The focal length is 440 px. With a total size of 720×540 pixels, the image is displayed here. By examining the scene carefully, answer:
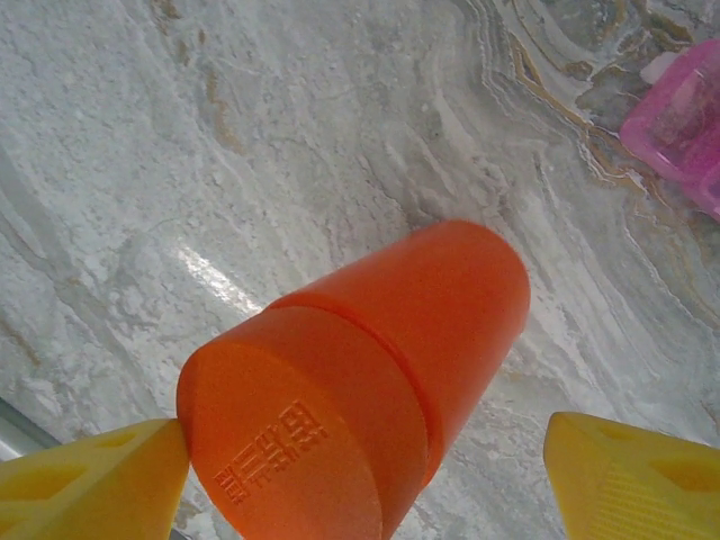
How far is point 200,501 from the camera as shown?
8.29 inches

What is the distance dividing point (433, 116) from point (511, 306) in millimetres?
76

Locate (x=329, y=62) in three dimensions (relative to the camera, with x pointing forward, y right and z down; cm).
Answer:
(16.4, -1.2, -7.8)

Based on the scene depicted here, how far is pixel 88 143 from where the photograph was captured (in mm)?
178

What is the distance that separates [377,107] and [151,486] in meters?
0.141

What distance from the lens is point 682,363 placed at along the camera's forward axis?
179mm

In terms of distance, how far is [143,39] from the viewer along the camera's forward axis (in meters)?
0.168

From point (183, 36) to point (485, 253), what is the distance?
0.139m

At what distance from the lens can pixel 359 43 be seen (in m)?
0.162

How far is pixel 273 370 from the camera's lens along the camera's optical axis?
79 millimetres

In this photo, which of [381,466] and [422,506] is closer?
[381,466]

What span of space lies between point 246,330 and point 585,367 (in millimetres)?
153

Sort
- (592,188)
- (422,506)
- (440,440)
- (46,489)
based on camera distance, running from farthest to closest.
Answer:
(422,506) > (592,188) > (440,440) > (46,489)

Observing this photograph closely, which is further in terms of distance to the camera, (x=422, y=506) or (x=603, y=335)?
(x=422, y=506)

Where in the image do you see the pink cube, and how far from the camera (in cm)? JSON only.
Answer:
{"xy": [681, 118], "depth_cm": 15.9}

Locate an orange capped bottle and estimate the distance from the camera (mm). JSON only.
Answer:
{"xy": [371, 383], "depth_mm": 83}

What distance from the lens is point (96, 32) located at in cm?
16.8

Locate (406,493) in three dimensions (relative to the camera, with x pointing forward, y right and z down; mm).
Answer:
(82, 8, 42)

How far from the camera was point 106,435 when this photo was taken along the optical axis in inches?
3.20
